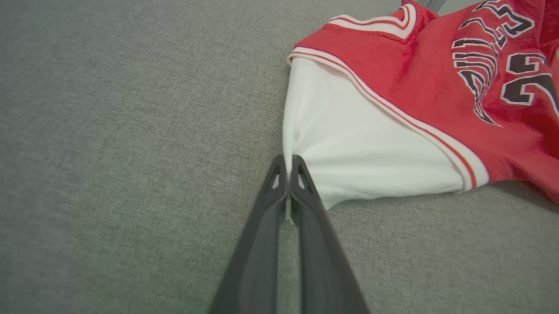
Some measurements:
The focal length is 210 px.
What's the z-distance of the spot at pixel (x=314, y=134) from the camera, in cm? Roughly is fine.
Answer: 13
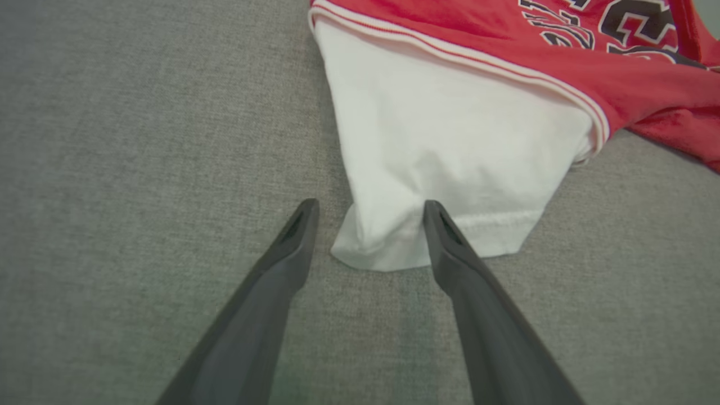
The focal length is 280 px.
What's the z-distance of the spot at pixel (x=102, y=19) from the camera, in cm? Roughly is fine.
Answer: 13
